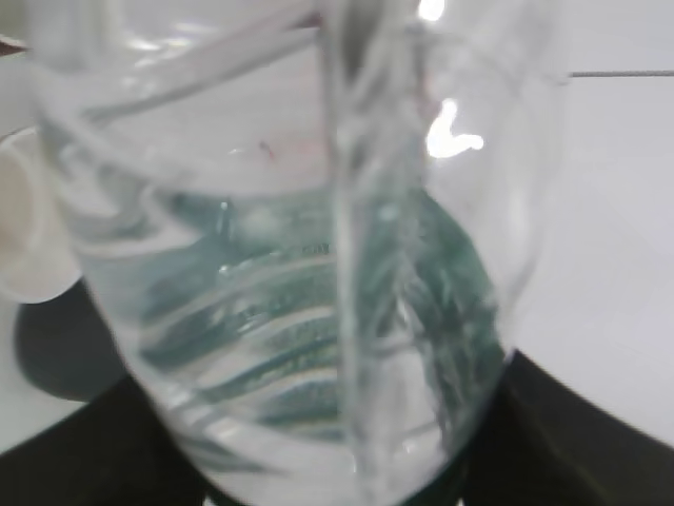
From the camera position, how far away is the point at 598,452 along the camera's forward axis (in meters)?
0.065

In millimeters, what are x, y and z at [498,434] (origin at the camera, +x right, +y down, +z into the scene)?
(24, 31, 79)

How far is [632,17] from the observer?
0.363 meters

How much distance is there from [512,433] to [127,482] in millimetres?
51

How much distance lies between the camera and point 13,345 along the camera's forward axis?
1.004ft

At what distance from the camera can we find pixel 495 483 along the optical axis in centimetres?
8.1

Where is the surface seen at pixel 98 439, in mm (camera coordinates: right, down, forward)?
(-32, 27, 70)

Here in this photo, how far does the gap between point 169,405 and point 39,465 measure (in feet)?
0.066

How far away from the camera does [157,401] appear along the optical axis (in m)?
0.080

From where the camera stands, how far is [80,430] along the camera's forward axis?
7.2 centimetres

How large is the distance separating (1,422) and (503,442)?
311mm

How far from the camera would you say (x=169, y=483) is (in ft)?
0.258

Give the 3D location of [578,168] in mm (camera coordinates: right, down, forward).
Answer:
(156, -43, 339)

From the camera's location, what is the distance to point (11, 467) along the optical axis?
0.206 ft

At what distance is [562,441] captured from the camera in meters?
0.067
